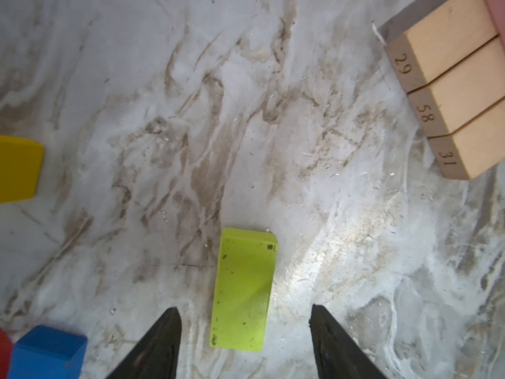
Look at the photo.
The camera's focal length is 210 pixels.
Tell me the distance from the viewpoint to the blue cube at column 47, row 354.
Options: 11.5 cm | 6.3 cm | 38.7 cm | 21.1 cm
11.5 cm
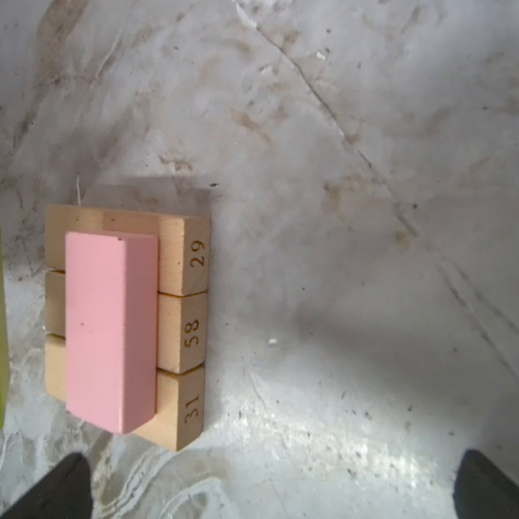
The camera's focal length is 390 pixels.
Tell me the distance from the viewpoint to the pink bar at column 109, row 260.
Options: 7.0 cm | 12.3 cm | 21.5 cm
12.3 cm
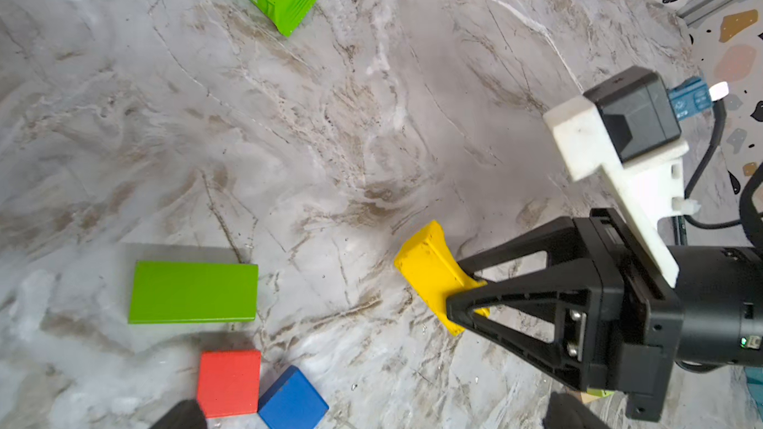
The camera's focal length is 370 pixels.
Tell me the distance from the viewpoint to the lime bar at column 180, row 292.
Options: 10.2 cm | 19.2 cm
19.2 cm
